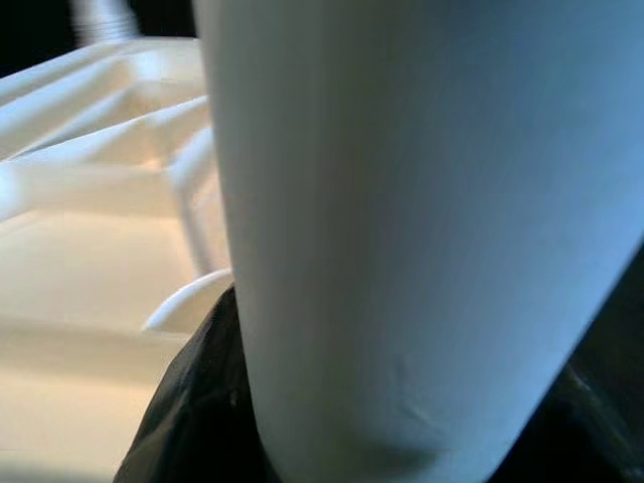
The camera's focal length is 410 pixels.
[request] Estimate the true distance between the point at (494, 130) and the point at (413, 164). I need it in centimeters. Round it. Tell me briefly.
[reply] I get 1 cm.
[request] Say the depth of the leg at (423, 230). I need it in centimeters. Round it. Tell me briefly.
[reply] About 5 cm.
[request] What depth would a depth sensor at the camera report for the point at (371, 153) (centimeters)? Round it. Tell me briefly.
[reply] The depth is 4 cm.
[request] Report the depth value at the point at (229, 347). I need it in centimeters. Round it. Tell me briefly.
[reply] Its depth is about 6 cm.
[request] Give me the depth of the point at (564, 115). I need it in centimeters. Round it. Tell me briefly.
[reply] Looks like 4 cm.
